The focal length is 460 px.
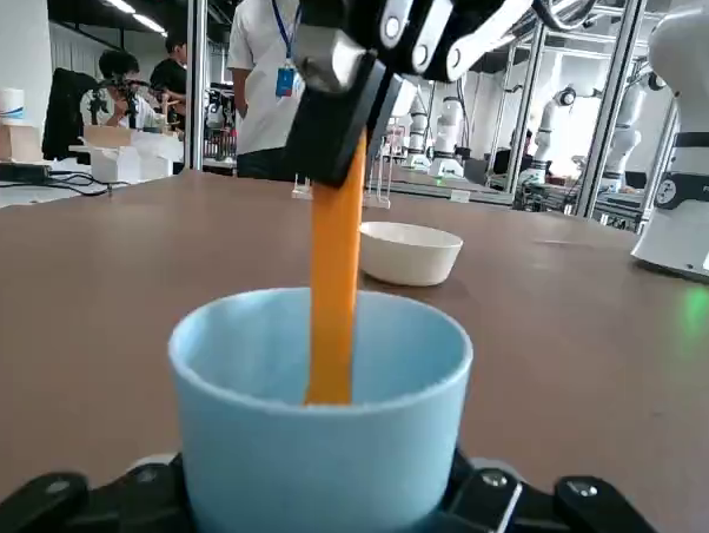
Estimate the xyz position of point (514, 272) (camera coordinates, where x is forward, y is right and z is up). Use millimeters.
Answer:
(576, 201, -8)

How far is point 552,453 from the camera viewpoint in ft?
0.725

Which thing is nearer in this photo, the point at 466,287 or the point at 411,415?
the point at 411,415

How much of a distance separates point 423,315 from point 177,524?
0.251 ft

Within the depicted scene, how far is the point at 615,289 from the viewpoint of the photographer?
0.555m

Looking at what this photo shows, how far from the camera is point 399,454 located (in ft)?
0.261

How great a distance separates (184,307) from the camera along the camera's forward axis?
0.346m

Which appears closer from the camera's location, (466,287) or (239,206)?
(466,287)

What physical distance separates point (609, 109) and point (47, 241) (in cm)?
149.8

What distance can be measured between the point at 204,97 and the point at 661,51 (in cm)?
113.3

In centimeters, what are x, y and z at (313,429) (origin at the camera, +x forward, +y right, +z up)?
(7.4, -0.7, -2.7)

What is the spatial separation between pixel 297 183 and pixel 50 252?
0.842m

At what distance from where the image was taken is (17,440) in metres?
0.187

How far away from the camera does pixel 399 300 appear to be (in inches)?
5.23

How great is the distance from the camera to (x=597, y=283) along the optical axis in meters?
0.572

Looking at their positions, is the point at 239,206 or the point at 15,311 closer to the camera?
the point at 15,311

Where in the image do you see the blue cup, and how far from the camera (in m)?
(318, 422), 0.074 m

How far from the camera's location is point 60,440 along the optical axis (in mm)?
190

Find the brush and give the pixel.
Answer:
(336, 287)
